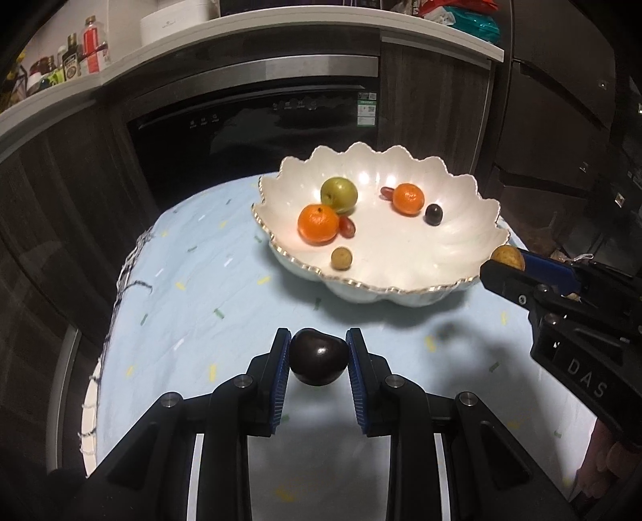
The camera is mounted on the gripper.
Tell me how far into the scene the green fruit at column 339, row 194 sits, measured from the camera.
It's roughly 28.9 centimeters from the lens.
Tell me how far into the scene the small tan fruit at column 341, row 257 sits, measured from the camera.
It's roughly 24.1 centimeters from the lens.
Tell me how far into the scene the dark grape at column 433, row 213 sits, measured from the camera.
It's roughly 28.7 centimeters from the lens.
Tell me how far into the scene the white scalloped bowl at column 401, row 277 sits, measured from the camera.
It's roughly 24.0 centimeters from the lens.
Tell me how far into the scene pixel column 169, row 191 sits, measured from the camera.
It's roughly 53.9 centimeters from the lens.
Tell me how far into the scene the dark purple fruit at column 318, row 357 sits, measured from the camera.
It's roughly 10.5 centimeters from the lens.
